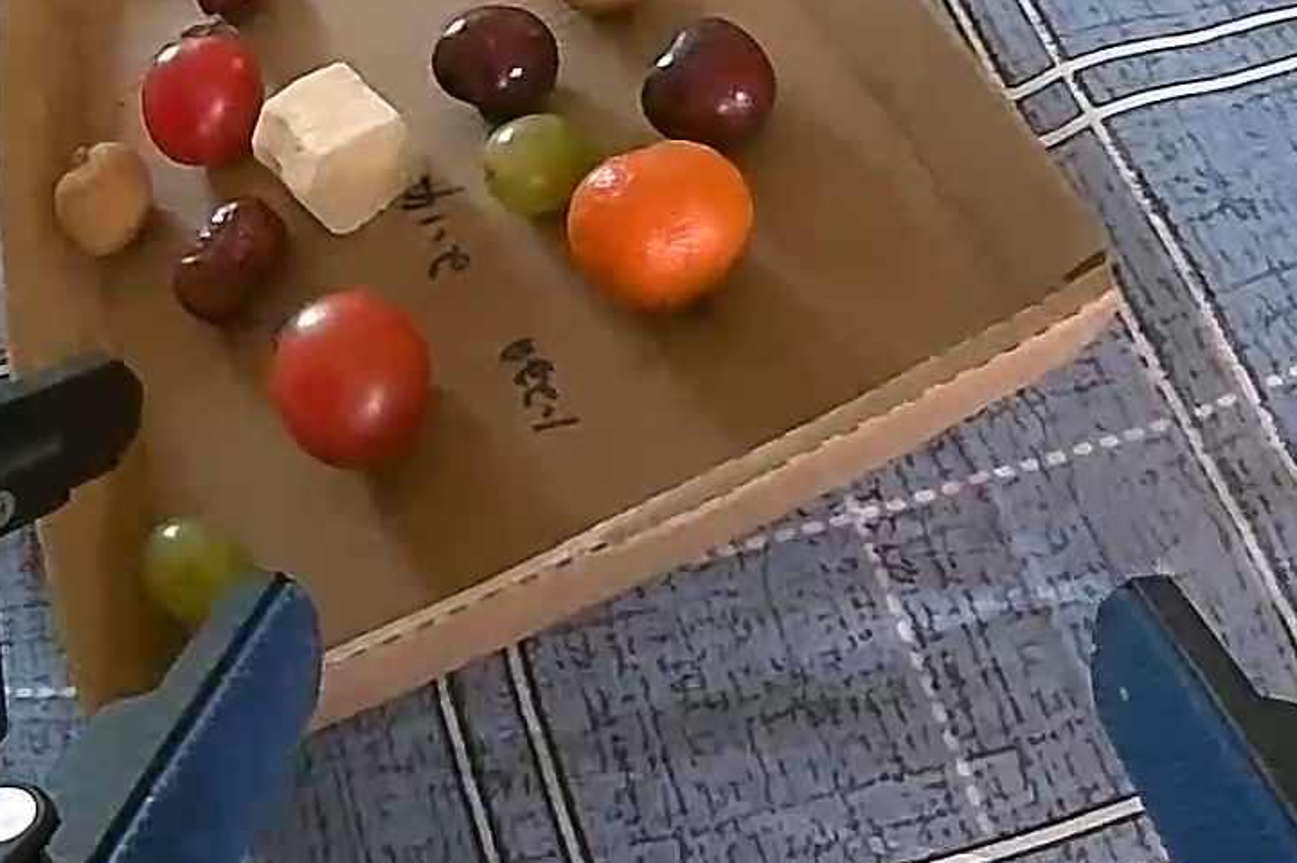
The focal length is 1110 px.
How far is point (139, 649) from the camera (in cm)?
19.5
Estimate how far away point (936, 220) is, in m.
0.239
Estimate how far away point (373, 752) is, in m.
0.198
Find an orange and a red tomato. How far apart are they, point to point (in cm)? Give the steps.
Orange: at (655, 220), depth ≈ 21.1 cm
Red tomato: at (346, 356), depth ≈ 20.8 cm
Offset across the image ≈ 6.6 cm
Depth offset = 21.1 − 20.8 = 0.3 cm
Total distance = √(offset across the image² + depth offset²) = √(6.6² + 0.3²) = 6.6 cm
